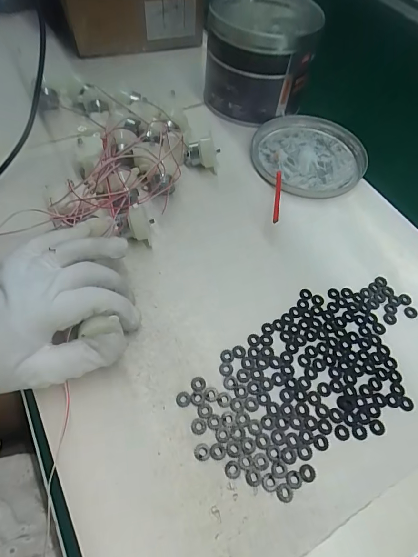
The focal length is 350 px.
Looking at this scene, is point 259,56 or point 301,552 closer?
point 301,552

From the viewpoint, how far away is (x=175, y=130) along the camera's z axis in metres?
0.370

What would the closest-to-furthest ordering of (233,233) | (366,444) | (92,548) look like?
1. (92,548)
2. (366,444)
3. (233,233)

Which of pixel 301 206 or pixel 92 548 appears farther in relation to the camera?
pixel 301 206

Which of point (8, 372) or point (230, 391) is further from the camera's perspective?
point (230, 391)

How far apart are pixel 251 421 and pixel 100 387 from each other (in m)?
0.111

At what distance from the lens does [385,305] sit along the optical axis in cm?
30.8

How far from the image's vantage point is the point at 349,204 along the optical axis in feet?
1.226

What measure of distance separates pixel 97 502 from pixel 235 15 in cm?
53.7

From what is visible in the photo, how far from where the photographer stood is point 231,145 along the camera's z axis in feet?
1.327

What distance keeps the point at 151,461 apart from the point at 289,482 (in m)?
0.091

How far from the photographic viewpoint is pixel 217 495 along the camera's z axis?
0.222 m

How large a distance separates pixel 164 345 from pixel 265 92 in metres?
0.312

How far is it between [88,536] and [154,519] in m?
0.039

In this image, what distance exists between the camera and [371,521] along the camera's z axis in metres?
0.222

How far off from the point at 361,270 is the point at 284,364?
0.124 meters

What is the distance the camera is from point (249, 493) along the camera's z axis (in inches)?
8.86

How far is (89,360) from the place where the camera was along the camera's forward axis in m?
0.237

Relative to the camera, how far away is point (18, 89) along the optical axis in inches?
19.95

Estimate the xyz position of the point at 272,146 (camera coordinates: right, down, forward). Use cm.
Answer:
(7.5, -15.8, 41.8)

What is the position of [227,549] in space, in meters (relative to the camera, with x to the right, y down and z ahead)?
(0.011, 0.161, 0.208)

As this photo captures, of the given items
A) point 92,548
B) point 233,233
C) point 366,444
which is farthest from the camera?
point 233,233

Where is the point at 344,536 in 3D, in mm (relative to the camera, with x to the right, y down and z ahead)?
(84, 160, 216)
